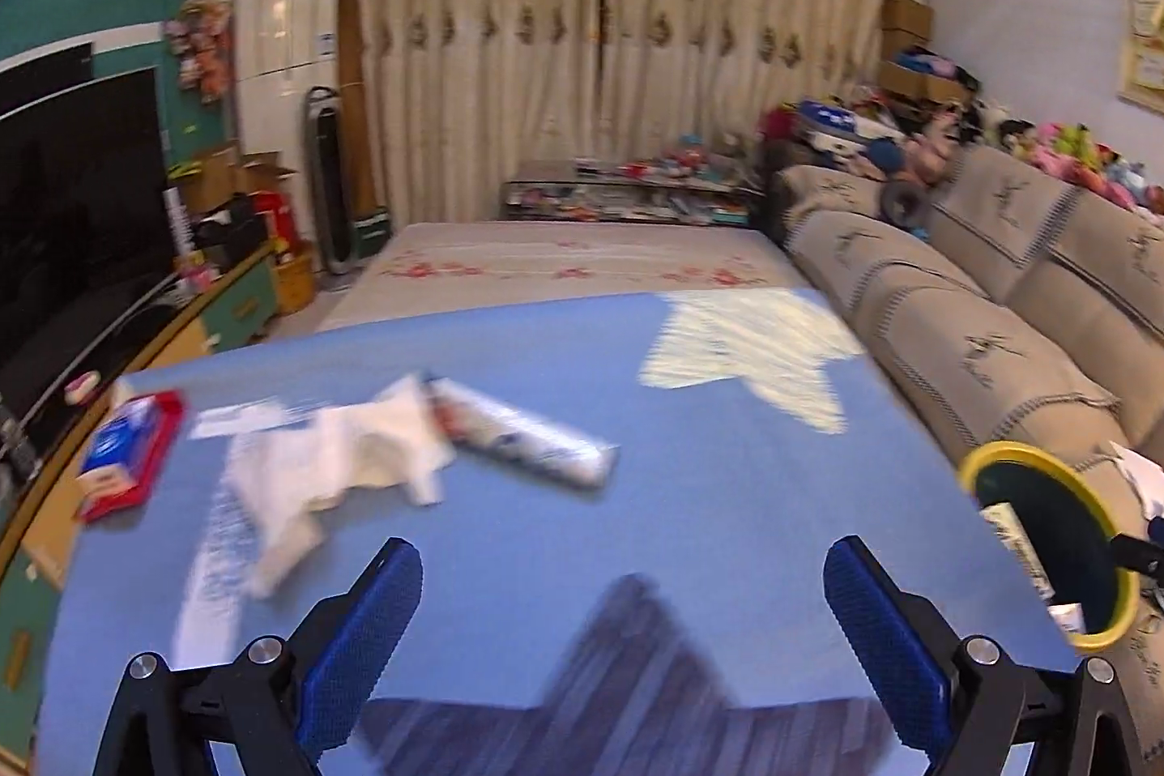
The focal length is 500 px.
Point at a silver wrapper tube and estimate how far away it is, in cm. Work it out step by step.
Position in the image: (532, 438)
Edges: (503, 463), (523, 410)
Size in pixels = √((523 - 503)² + (463 - 410)²) = 57 px
Real size ≈ 3.1 cm
Depth = focal length · real size / size in pixels = 500 · 3.1 / 57 = 27.2 cm
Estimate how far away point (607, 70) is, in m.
2.214
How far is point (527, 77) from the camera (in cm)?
217.4
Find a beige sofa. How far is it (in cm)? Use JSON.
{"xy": [1027, 296], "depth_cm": 124.0}
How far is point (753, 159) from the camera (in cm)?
239.9
